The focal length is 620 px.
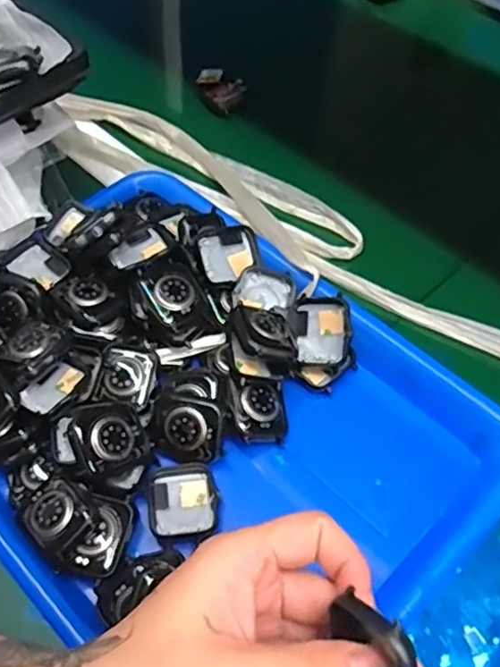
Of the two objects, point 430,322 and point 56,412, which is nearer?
point 56,412

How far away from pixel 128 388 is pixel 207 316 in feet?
0.22

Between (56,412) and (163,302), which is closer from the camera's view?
(56,412)

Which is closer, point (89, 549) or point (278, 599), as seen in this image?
point (278, 599)

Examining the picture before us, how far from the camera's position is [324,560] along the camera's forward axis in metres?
0.24

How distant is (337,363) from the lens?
0.38 metres

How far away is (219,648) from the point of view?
0.21 meters

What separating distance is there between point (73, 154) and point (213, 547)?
0.37 metres

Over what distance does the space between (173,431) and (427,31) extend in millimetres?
539

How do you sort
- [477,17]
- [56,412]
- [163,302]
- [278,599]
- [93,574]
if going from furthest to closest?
[477,17] > [163,302] > [56,412] > [93,574] > [278,599]

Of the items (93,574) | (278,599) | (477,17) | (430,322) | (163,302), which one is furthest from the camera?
(477,17)

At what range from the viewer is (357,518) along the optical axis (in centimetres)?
35.1

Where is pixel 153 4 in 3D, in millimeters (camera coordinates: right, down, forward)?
(-152, -509, 989)

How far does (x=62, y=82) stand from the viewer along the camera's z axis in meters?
0.38

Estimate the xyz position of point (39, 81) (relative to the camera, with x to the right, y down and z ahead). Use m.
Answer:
(-0.123, -0.146, 0.362)

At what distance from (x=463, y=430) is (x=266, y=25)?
2.897 feet

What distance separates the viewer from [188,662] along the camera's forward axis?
0.20m

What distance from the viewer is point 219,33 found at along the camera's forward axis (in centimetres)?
103.2

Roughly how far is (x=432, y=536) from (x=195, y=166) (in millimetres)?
337

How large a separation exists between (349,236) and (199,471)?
21.5 cm

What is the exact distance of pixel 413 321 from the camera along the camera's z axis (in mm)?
426

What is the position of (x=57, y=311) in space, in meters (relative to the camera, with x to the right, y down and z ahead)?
(-0.124, -0.014, 0.392)

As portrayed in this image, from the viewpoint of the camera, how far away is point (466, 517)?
32.2cm
